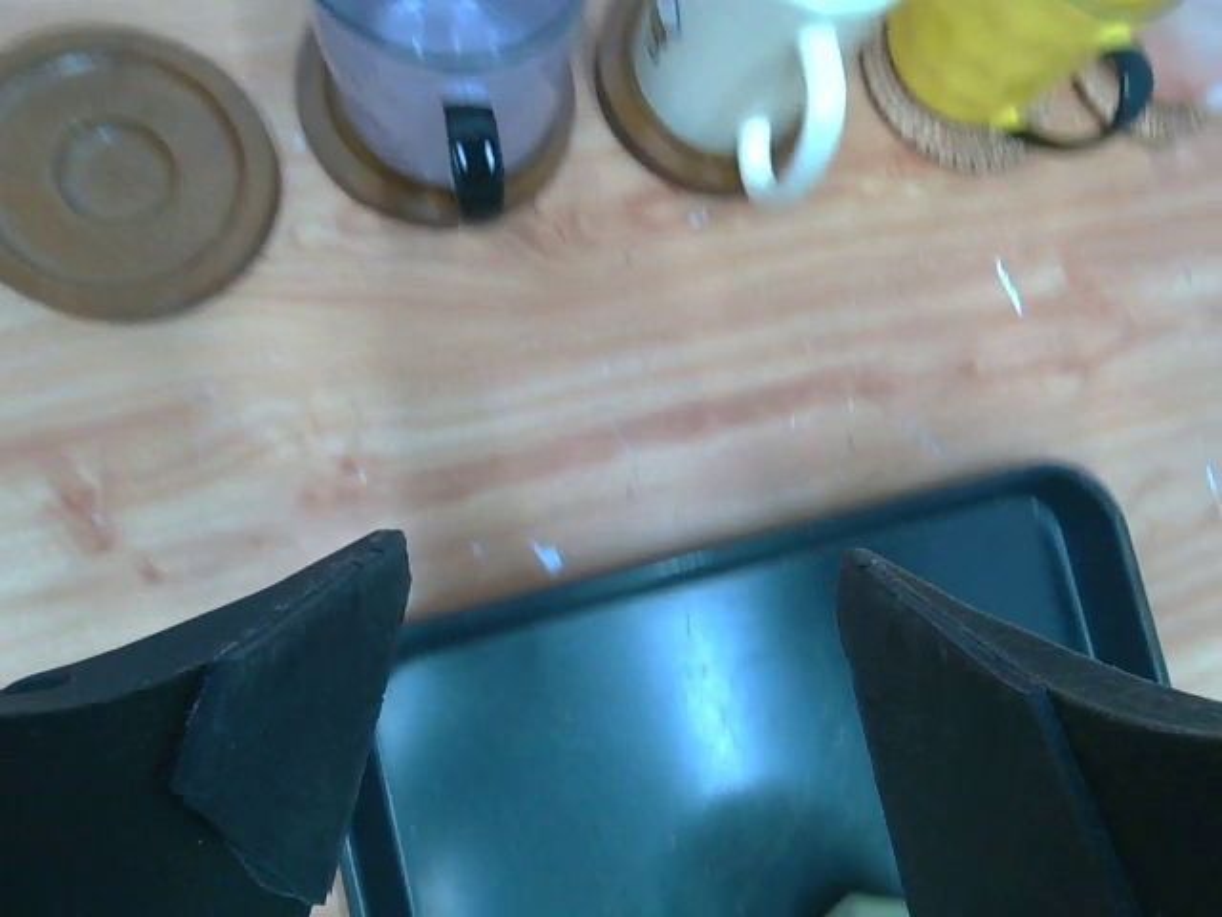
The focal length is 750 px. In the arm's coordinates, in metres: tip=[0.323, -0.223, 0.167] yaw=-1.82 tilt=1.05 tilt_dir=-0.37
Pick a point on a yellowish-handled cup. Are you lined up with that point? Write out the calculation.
Yellowish-handled cup: pixel (978, 62)
Going straight down, the gripper lands at: (546, 573)
Offset right in the picture ≈ 0.164 m
Offset up in the picture ≈ 0.211 m
Picture right, in the arm's axes = (cos(yaw), sin(yaw)) = (cos(-1.82), sin(-1.82)) = (-0.247, -0.969)
Picture up, in the arm's axes = (-sin(yaw), cos(yaw)) = (0.969, -0.247)
Move = offset right × picture right + offset up × picture up = 0.164 × (-0.247, -0.969) + 0.211 × (0.969, -0.247) = (0.164, -0.211) m
New position = tip + move = (0.323, -0.223) + (0.164, -0.211) = (0.487, -0.434) m
Distance to move = √(0.164² + (-0.211)²) = 0.267 m
Lined up (within 0.02 m)? 0.267 ≥ 0.02, so no
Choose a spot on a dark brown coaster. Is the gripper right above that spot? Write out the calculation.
Dark brown coaster: pixel (138, 157)
Going straight down, the gripper lands at: (546, 573)
Offset right in the picture ≈ -0.159 m
Offset up in the picture ≈ 0.148 m
Picture right, in the arm's axes = (cos(yaw), sin(yaw)) = (cos(-1.82), sin(-1.82)) = (-0.247, -0.969)
Picture up, in the arm's axes = (-sin(yaw), cos(yaw)) = (0.969, -0.247)
Move = offset right × picture right + offset up × picture up = -0.159 × (-0.247, -0.969) + 0.148 × (0.969, -0.247) = (0.183, 0.118) m
New position = tip + move = (0.323, -0.223) + (0.183, 0.118) = (0.506, -0.105) m
Distance to move = √(0.183² + 0.118²) = 0.218 m
Lined up (within 0.02 m)? 0.218 ≥ 0.02, so no
